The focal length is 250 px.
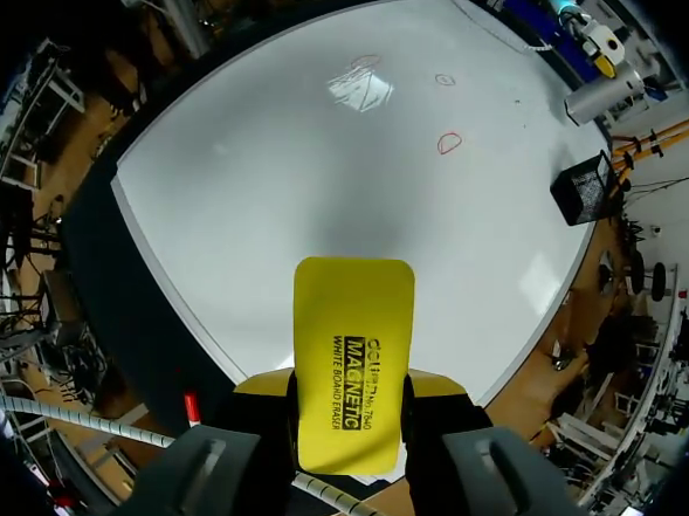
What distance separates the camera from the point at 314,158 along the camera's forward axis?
24.3 centimetres

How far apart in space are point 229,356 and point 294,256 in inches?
4.91

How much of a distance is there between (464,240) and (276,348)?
8.87 inches

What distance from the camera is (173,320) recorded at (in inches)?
8.76

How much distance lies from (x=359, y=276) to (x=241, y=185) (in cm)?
20.3

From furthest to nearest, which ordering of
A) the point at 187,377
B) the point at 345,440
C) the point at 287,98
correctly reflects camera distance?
the point at 287,98
the point at 187,377
the point at 345,440

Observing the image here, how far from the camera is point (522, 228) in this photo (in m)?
0.25

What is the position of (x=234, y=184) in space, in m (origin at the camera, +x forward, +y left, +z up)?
(0.236, 0.117, 0.079)

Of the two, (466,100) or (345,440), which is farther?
(466,100)

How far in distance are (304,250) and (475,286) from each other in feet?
0.60

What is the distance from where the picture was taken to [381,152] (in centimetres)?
24.7

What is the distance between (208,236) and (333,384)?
0.21 m

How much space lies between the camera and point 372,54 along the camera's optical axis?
26.1cm

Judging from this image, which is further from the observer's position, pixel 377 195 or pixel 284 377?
pixel 377 195

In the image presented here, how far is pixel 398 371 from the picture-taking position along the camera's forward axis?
85 millimetres

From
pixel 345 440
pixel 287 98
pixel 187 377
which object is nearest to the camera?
pixel 345 440

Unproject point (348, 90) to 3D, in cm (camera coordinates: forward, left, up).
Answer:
(25.2, -0.3, 20.5)

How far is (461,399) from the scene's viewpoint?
0.07 metres

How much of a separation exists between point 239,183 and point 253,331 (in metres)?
0.15

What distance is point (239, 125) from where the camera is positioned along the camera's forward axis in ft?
0.80

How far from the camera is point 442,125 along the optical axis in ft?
0.84

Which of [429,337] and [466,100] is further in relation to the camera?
[466,100]

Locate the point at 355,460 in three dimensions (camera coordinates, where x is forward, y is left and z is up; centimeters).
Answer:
(7.9, -0.4, -8.6)
